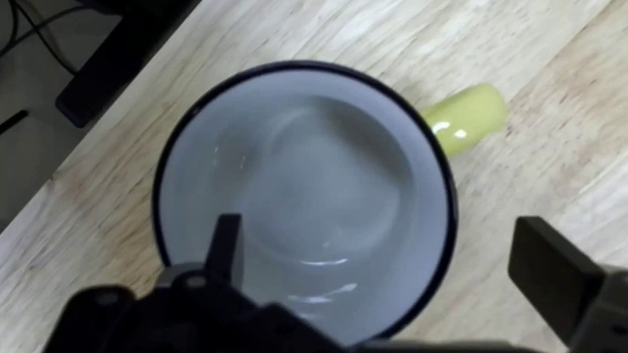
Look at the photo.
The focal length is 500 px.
Q: How far is the spot at pixel (x=507, y=257) from me, looking through this camera in inches? Reply in plain English.
A: Depth: 9.5in.
Q: please estimate depth for the spot at pixel (x=500, y=255)
Give it in inches. Reply in plain English.
A: It's roughly 9.5in from the lens.
Q: Depth reading at the spot at pixel (x=68, y=76) in inches? Reply in plain English.
A: That's 36.8in.
Q: Calculate the distance from the spot at pixel (x=500, y=255) to the spot at pixel (x=12, y=262). Give it in inches. Reply in plain English.
A: Just about 9.7in.
Q: Of the spot at pixel (x=192, y=274) and the spot at pixel (x=30, y=319), which lies nearer to the camera? Reply in plain English.
A: The spot at pixel (x=192, y=274) is nearer.
Q: Of the spot at pixel (x=469, y=137) and the spot at pixel (x=12, y=262), which is a longer way from the camera? Reply in plain English.
A: the spot at pixel (x=12, y=262)
Q: How far do you reckon the spot at pixel (x=469, y=137) is from the spot at pixel (x=68, y=76) in inches? Reply in plain English.
A: Straight line: 35.9in.
